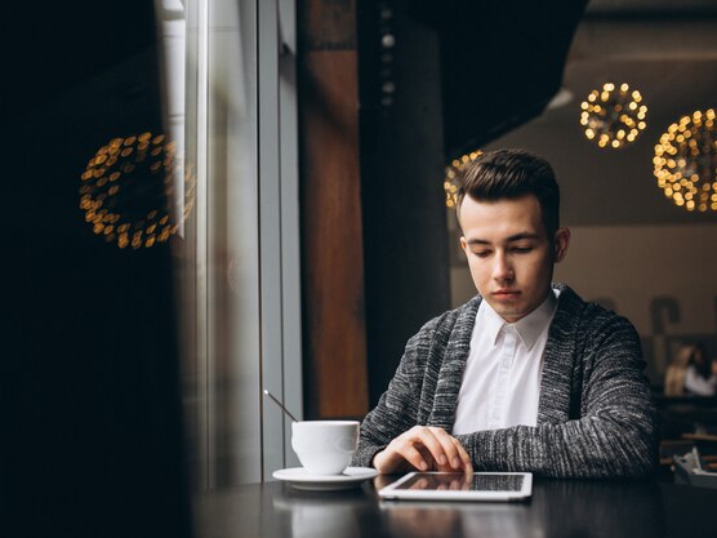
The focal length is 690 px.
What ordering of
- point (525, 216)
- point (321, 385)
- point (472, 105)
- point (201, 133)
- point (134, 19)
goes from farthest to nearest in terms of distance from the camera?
point (472, 105) → point (321, 385) → point (525, 216) → point (201, 133) → point (134, 19)

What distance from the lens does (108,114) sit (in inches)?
16.1

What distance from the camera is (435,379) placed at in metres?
1.63

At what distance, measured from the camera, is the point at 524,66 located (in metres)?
5.35

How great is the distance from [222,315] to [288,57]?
2366mm

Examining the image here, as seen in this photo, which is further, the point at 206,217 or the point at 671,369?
the point at 671,369

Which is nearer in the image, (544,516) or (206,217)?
(544,516)

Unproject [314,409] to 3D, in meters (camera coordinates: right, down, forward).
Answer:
(-0.21, 0.67, 3.30)

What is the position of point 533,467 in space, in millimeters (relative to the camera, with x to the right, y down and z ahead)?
(289, 329, 1152)

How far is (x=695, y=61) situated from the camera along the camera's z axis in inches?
265

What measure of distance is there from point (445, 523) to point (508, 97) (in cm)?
548

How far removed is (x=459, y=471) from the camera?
3.66 ft

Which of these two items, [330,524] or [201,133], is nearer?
[330,524]

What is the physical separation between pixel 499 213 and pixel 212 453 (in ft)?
2.50

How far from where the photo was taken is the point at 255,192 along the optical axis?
179 cm

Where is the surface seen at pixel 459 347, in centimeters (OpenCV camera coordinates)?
(23, 18, 161)

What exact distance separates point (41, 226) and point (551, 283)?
137 centimetres

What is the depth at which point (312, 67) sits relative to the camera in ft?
11.3

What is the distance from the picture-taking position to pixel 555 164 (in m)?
7.77

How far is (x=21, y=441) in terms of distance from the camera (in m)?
0.31

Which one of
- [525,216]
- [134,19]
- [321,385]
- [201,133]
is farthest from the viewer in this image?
[321,385]

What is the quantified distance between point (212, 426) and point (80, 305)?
2.41 feet

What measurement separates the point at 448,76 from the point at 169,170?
4893 mm
